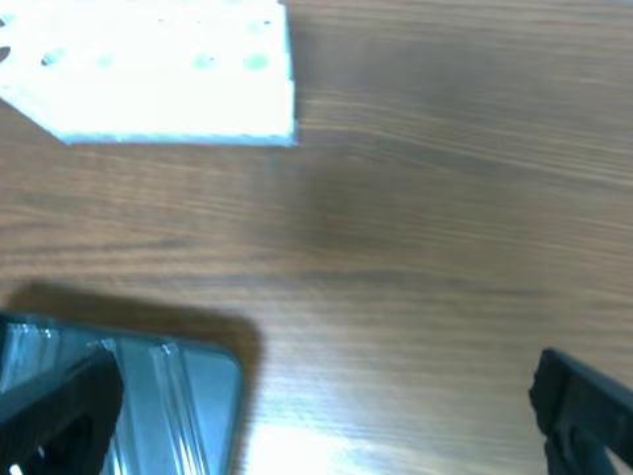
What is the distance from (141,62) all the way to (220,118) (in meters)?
0.059

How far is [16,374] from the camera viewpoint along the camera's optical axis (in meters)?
0.297

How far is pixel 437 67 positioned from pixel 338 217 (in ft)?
0.496

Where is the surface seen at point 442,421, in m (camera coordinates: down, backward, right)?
(0.128, -0.295, 0.088)

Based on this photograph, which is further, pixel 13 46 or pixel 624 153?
pixel 624 153

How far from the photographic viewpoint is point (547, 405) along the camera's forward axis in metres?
0.085

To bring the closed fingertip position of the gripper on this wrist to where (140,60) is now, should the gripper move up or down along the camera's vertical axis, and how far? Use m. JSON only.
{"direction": "up", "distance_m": 0.134}

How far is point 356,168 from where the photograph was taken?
0.335 m

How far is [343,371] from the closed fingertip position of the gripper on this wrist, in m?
0.215

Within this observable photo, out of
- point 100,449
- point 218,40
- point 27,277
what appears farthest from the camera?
point 27,277

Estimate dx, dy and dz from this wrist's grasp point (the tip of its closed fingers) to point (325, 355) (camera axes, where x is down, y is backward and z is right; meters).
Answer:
(0.054, -0.207, 0.003)

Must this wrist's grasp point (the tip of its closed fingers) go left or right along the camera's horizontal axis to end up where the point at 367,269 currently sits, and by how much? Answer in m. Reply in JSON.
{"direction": "right", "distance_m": 0.035}

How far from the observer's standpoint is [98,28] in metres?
0.259

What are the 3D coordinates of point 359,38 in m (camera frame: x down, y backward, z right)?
(-0.165, -0.358, 0.036)

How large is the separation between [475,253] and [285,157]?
0.162 metres

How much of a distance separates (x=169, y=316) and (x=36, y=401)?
245 millimetres

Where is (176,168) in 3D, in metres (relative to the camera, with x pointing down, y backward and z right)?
(-0.053, -0.335, -0.108)

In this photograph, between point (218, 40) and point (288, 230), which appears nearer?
point (218, 40)

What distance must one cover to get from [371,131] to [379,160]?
25mm

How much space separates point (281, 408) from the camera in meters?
0.297

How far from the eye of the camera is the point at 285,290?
31.4 centimetres

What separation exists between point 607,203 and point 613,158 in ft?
0.127

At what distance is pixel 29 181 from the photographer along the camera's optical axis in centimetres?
33.4

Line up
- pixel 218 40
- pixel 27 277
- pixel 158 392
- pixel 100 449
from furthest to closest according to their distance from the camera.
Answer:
pixel 27 277
pixel 158 392
pixel 218 40
pixel 100 449

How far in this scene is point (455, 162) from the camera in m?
0.335

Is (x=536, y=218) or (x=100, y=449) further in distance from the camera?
(x=536, y=218)

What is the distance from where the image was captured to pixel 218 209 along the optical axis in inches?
12.94
